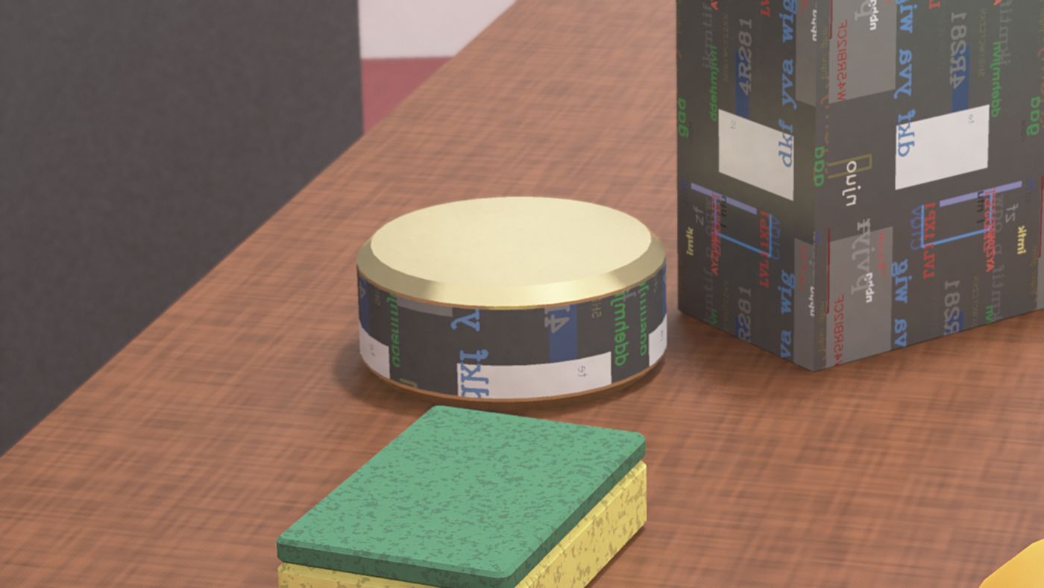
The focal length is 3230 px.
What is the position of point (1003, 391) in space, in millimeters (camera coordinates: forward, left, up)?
(867, -129, -26)

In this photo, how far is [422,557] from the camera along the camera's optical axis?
0.714m

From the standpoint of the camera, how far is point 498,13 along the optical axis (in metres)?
3.674

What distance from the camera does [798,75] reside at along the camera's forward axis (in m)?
0.860

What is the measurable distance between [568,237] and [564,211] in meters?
0.023

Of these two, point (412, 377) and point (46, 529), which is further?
point (412, 377)

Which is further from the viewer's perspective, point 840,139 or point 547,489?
point 840,139

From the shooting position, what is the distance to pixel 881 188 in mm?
878

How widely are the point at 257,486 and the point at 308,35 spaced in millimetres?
911

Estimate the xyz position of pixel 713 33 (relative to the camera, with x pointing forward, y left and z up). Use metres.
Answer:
(0.889, -0.053, 0.072)

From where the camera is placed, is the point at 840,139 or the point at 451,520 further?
the point at 840,139

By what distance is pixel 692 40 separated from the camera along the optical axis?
0.898 meters

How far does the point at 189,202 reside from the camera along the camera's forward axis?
1560 millimetres

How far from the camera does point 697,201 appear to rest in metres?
0.911

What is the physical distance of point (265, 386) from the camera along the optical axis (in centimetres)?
88.2

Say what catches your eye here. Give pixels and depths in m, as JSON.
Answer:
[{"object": "can", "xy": [512, 302], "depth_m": 0.848}]

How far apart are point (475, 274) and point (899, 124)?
0.123m

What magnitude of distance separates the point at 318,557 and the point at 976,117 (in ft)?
0.863
